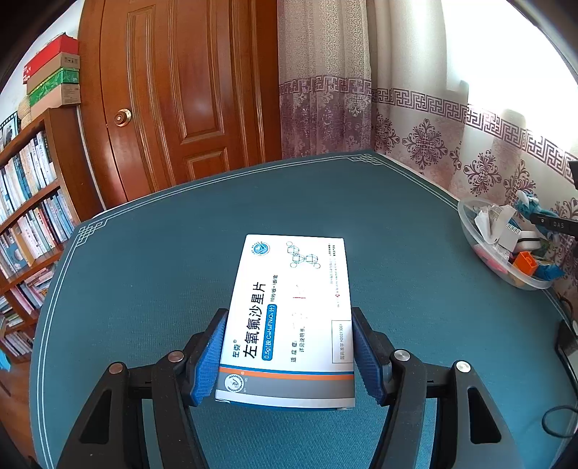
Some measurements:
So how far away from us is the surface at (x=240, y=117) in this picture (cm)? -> I'd estimate 75 centimeters.
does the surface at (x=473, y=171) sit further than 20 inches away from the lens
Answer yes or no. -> No
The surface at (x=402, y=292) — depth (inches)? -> The surface at (x=402, y=292) sits about 8 inches away.
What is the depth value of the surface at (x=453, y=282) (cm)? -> Depth: 20 centimeters.
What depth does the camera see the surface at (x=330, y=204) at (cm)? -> Looks like 32 centimeters.
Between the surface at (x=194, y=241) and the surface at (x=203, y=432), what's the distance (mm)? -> Around 215 millimeters, point to point.
